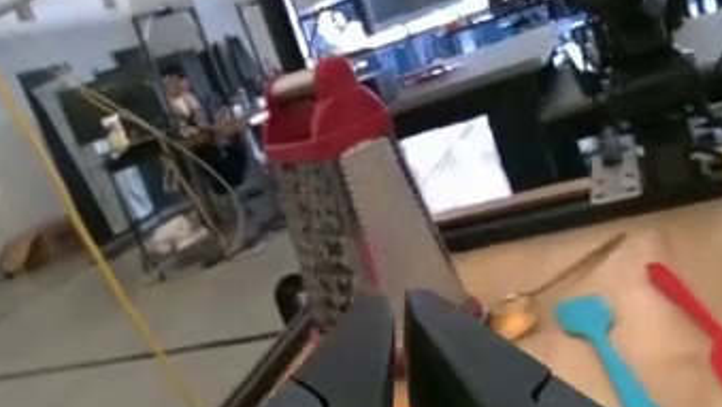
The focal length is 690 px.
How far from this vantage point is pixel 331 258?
569 millimetres

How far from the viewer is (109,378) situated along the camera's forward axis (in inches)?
118.62

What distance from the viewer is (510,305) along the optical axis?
0.595 metres

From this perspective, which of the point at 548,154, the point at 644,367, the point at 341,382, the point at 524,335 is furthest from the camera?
the point at 548,154

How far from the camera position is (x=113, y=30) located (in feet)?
15.772

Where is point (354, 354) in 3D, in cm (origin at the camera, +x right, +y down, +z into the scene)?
(-0.1, 1.8, 8.1)

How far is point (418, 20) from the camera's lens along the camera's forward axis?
3.771 feet

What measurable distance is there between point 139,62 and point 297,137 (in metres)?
4.370

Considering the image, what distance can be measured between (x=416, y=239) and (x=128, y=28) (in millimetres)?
4793

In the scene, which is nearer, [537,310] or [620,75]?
[537,310]

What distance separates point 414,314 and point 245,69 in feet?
15.951

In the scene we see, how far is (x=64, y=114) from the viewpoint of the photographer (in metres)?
4.504

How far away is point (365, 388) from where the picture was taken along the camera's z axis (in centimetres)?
7.3

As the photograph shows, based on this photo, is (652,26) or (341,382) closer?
(341,382)

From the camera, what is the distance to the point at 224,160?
178.49 inches

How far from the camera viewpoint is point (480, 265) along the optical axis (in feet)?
2.307

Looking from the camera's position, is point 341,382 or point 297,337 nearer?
point 341,382

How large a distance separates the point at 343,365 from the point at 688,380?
40.5cm

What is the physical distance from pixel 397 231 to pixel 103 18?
15.728 ft

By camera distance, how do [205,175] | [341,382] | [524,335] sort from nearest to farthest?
[341,382] → [524,335] → [205,175]

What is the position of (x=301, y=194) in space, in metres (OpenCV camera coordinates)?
(-0.050, -0.007, 0.566)

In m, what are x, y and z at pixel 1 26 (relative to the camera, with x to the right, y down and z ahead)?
(-2.456, -1.205, 4.530)

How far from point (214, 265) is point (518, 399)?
4.265 metres
